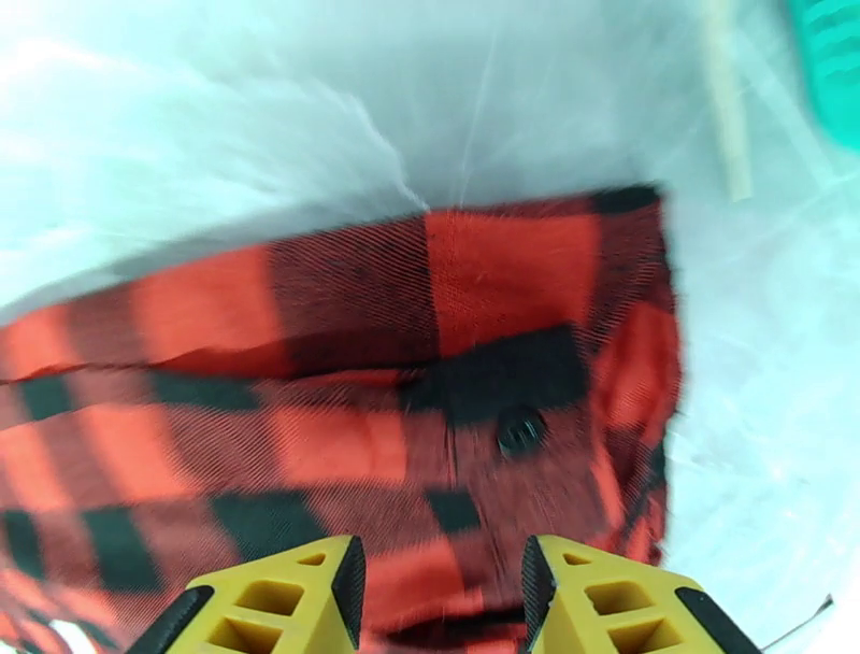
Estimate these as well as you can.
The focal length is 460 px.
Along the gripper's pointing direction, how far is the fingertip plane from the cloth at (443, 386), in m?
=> 0.044 m
